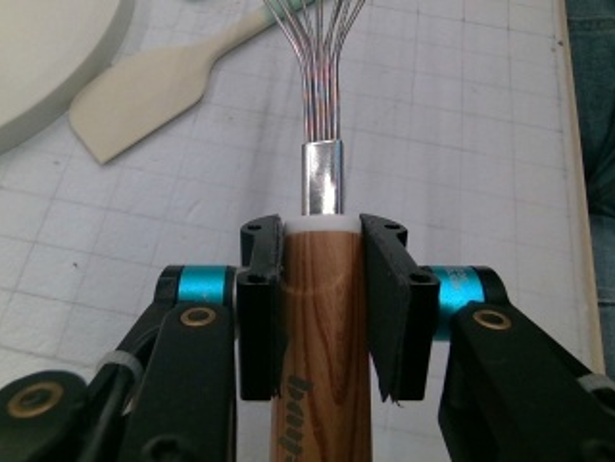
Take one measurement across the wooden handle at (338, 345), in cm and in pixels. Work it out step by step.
True span ≈ 1.5 cm
Edge pixels: (289, 345), (366, 345)
Span in pixels = 366 − 289 = 77 px
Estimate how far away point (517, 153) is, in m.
0.186
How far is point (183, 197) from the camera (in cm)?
17.2
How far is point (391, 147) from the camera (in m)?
0.184
